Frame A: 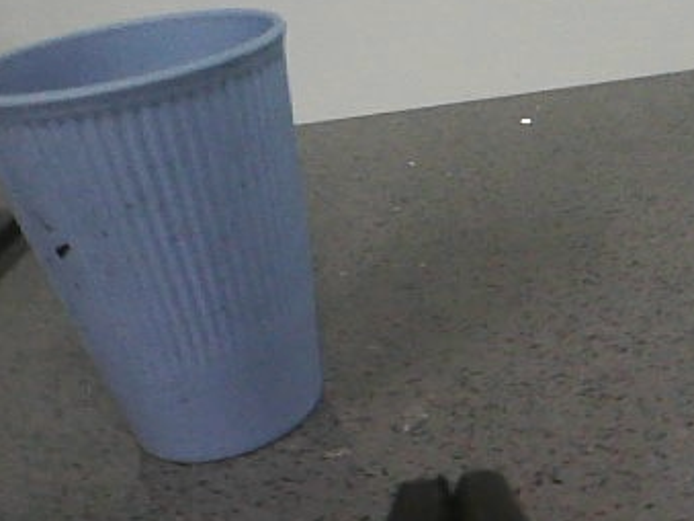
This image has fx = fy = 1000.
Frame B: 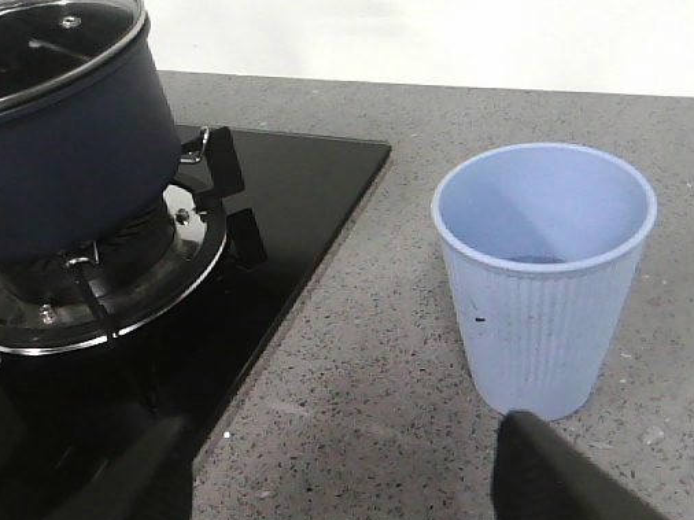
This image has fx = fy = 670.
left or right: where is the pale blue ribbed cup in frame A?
left
